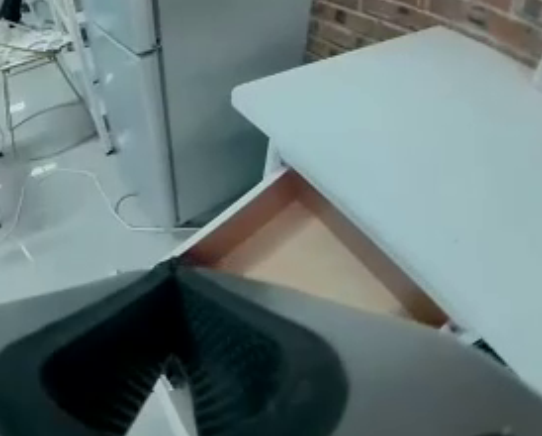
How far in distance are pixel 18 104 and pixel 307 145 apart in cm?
188.8

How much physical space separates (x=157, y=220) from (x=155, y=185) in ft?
0.717

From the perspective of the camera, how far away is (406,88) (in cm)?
38.4

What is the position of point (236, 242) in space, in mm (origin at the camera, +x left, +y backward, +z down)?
(53, -491, 40)

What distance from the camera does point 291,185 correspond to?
18.60 inches

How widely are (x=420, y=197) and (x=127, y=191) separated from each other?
1075 millimetres

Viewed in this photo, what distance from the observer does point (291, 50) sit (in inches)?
31.10

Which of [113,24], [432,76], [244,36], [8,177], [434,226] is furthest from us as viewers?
[8,177]

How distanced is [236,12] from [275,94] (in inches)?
15.36

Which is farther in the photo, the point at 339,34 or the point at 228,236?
the point at 339,34

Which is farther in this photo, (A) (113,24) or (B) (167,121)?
(B) (167,121)

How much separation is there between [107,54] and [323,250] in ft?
2.278

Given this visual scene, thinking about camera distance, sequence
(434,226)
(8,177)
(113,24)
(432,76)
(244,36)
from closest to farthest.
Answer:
(434,226), (432,76), (113,24), (244,36), (8,177)

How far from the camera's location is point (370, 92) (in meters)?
0.365

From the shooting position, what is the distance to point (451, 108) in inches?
14.51

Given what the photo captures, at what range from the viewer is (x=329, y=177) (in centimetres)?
27.0

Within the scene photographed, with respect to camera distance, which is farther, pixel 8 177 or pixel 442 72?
pixel 8 177

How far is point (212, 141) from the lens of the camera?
0.822m

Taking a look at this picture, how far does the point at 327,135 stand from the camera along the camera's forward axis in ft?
0.993

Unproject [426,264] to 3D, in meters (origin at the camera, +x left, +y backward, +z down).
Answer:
(-0.114, -0.232, 0.038)

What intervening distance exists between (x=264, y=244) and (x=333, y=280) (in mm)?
117

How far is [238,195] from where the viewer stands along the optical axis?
114.1cm

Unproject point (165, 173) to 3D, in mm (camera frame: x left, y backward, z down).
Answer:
(284, -780, -112)
